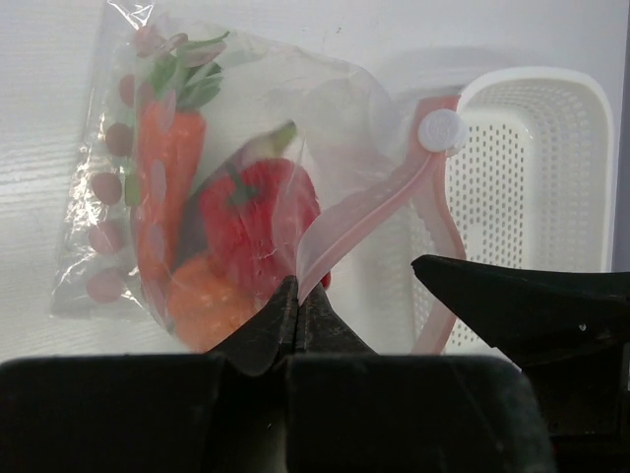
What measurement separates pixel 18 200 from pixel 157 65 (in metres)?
0.146

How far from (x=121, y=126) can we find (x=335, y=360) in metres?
0.321

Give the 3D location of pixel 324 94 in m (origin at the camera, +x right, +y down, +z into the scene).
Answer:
(0.006, -0.140, 0.364)

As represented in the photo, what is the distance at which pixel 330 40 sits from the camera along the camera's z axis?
1.169ft

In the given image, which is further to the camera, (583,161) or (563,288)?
(583,161)

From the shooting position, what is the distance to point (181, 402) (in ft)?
0.105

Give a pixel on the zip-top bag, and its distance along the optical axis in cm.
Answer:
(325, 107), 36.7 cm

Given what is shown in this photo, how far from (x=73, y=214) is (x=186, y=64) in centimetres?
14.9

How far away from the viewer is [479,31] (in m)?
0.422

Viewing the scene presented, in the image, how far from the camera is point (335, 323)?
0.315 ft

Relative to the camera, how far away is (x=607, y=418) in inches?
5.50

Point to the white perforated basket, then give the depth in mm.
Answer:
(536, 168), 476 mm

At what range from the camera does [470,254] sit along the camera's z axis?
46.4 centimetres

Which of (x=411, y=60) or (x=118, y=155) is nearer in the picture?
(x=118, y=155)

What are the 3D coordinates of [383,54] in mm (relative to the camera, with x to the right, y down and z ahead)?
(65, -186, 380)

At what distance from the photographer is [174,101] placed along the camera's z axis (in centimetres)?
30.5

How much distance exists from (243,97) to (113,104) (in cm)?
10.4

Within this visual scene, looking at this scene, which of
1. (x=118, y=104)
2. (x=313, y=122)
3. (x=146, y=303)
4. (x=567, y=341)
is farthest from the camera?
(x=313, y=122)

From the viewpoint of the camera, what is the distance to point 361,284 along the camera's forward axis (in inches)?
16.30
